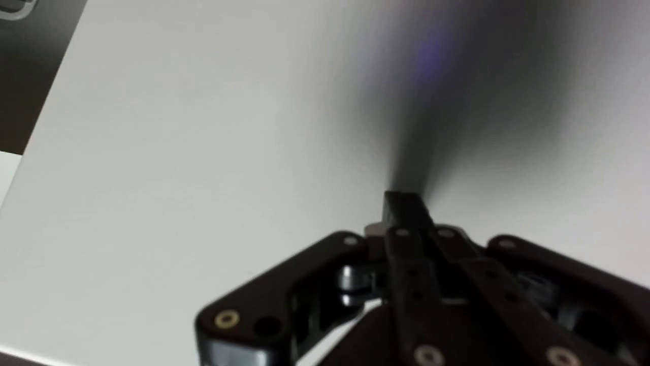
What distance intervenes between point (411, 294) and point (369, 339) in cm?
1.5

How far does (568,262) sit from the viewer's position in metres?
0.11

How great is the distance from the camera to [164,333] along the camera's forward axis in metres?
0.20

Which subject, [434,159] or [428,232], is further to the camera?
[434,159]

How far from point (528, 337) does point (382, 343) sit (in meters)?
0.03

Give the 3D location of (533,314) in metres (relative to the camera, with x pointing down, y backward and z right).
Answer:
(0.028, -0.081, 0.045)

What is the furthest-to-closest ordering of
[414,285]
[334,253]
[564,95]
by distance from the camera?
[564,95]
[334,253]
[414,285]

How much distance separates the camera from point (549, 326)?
3.00 inches

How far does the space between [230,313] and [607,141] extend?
19.5 centimetres

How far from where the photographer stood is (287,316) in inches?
3.51

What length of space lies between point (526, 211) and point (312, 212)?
0.363 feet

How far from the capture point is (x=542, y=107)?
0.18m

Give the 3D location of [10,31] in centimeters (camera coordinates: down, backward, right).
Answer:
(-45.1, -110.3, -93.4)

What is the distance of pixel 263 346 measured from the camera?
0.08 metres

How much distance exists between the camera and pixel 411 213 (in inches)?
5.69

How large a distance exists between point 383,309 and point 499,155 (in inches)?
5.06

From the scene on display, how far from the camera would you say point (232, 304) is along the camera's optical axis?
91 millimetres

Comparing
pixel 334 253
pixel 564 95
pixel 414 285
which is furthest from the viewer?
pixel 564 95

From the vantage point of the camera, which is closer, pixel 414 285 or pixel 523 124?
pixel 414 285

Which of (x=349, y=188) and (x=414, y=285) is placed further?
(x=349, y=188)

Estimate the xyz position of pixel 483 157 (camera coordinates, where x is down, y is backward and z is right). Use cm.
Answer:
(-1.4, -18.9, 7.9)

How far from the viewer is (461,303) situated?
0.321 feet
